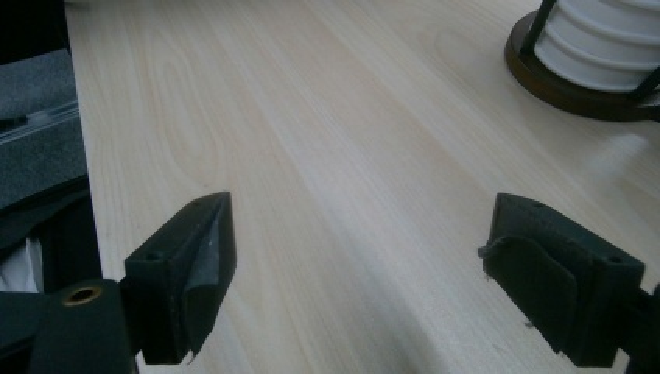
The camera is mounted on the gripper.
- Is the surface at column 352, row 123 nearer to the camera than the surface at column 266, row 285, or the other way round?
1) the surface at column 352, row 123 2) the surface at column 266, row 285
- 2)
- What's the camera's distance to the surface at column 105, row 52?
1) 26.4 centimeters 2) 13.5 centimeters
- 1)
- How far into the scene is the surface at column 80, row 49, counting from the camera?
1) 26.8 centimeters 2) 56.8 centimeters 3) 6.0 centimeters 4) 12.7 centimeters
- 1)
